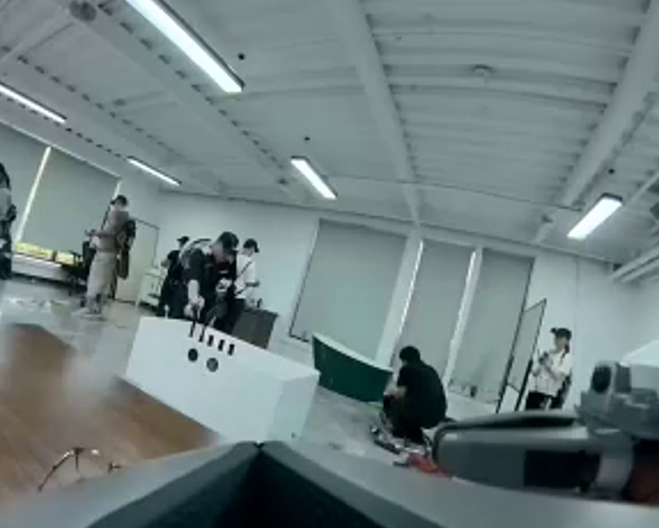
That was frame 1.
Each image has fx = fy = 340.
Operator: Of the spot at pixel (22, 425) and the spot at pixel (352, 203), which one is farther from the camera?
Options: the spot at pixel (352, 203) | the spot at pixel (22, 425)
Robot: the spot at pixel (352, 203)
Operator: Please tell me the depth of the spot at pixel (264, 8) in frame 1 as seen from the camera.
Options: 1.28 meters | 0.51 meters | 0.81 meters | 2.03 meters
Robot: 2.03 meters
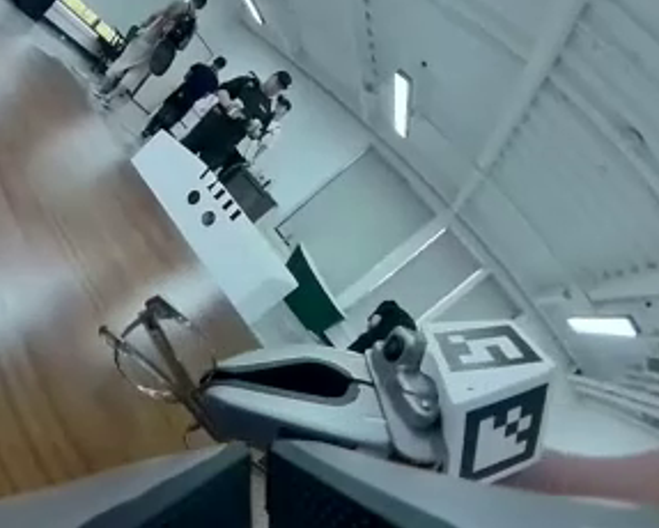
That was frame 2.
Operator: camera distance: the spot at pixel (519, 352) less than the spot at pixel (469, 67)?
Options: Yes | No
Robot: Yes
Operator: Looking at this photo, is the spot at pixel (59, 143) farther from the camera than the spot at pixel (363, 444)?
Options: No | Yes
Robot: Yes
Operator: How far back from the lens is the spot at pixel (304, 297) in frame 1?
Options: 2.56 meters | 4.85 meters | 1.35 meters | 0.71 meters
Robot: 4.85 meters
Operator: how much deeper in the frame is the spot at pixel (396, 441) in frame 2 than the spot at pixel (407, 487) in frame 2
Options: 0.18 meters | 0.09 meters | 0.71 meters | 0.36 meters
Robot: 0.09 meters
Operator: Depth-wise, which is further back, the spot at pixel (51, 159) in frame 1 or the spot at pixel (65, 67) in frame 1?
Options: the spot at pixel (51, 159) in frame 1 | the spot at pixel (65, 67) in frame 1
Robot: the spot at pixel (51, 159) in frame 1
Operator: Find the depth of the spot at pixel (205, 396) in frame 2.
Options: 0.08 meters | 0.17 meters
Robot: 0.17 meters
